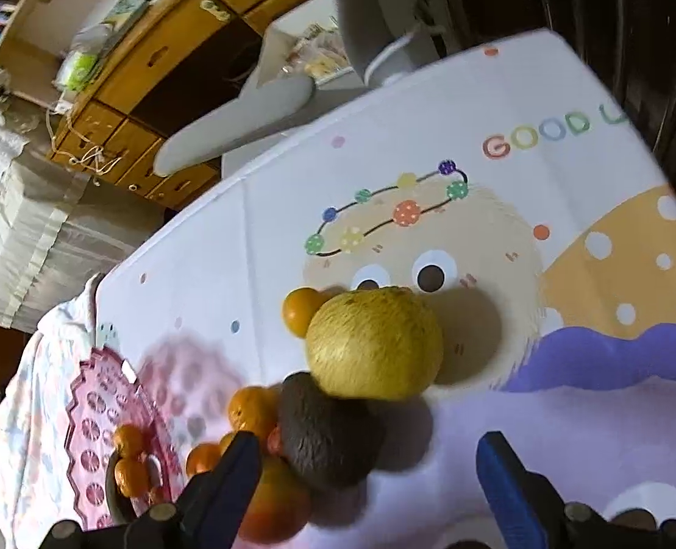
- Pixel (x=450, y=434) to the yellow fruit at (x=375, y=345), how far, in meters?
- 0.081 m
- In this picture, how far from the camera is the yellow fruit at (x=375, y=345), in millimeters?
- 168 mm
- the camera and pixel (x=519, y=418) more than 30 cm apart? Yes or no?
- no
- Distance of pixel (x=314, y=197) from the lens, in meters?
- 0.301 m
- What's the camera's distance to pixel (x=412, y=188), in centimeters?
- 25.5 cm
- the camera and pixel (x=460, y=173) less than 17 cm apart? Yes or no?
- no
